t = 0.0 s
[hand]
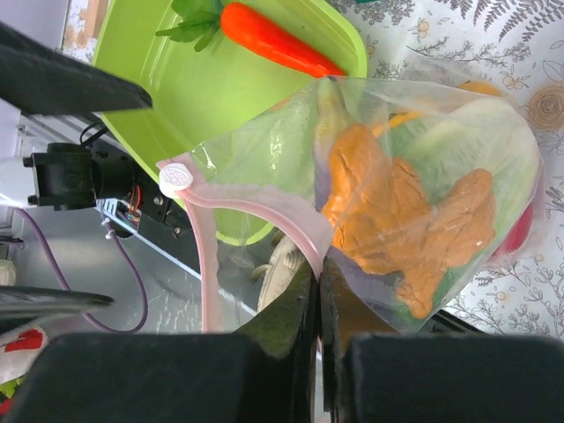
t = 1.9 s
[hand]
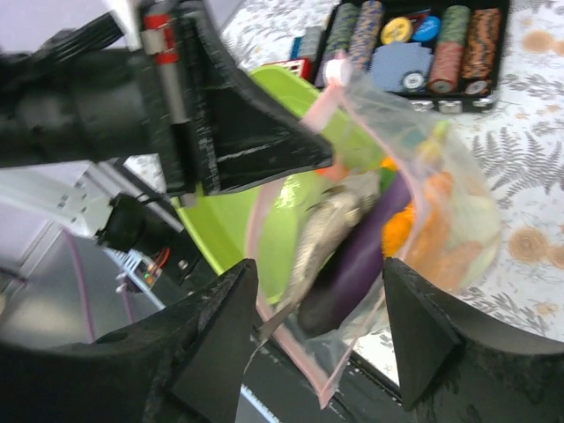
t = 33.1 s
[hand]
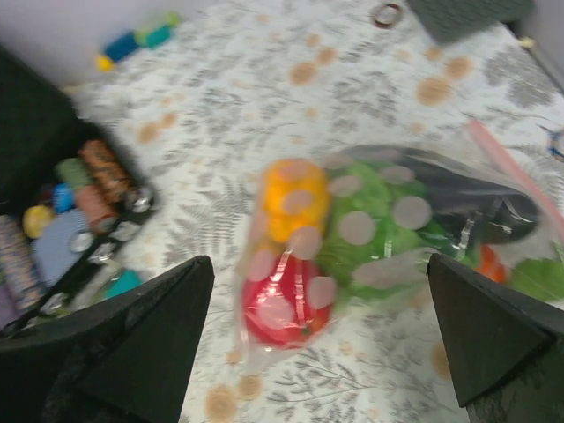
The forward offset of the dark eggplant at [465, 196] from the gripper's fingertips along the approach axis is 11.0 cm.
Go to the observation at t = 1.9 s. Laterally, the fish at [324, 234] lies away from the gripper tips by 0.2 cm right.
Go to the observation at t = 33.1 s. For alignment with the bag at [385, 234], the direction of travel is right.
